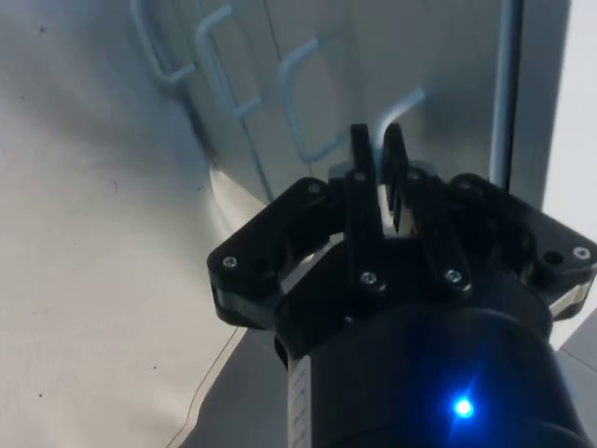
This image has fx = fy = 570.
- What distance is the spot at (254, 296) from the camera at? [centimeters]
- 16.2 centimeters
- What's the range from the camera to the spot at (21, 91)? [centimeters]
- 41.1 centimeters
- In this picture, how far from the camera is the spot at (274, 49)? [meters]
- 0.317 meters
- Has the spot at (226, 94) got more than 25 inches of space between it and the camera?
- No
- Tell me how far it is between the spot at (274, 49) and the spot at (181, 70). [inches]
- 6.0 inches
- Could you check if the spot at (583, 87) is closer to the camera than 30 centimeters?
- Yes
